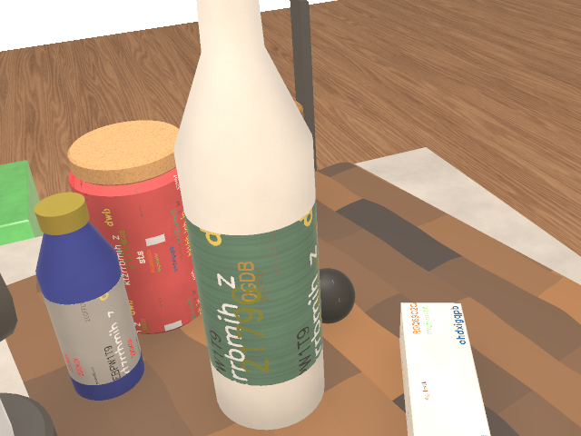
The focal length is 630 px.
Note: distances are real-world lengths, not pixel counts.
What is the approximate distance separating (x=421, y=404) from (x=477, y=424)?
3.2 cm

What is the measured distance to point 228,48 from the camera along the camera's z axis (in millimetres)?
299

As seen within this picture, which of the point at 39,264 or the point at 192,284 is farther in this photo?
the point at 192,284

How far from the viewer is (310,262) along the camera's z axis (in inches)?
14.21

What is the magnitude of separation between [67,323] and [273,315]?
0.140 m

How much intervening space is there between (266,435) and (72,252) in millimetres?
168

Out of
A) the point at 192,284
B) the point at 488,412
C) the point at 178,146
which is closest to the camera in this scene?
the point at 178,146

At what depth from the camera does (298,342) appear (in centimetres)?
37.7

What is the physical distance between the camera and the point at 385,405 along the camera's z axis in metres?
0.417

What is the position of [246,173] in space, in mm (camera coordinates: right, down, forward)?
(-22, -22, 309)

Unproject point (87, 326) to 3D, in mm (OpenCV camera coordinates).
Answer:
(-130, 70, 402)

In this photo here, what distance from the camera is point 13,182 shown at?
1.866m

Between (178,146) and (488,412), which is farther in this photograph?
(488,412)

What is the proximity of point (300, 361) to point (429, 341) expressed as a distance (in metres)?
0.090

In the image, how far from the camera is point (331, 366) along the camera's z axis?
450 millimetres

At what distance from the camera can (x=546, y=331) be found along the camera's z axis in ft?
1.531

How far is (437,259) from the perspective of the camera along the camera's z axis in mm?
554

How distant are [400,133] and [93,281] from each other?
2507 millimetres

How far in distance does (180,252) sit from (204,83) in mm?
183

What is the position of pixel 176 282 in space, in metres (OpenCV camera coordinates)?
(-0.085, 0.049, 0.470)

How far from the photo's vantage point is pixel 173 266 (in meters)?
0.462

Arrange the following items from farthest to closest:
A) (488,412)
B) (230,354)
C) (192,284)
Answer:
(192,284)
(488,412)
(230,354)
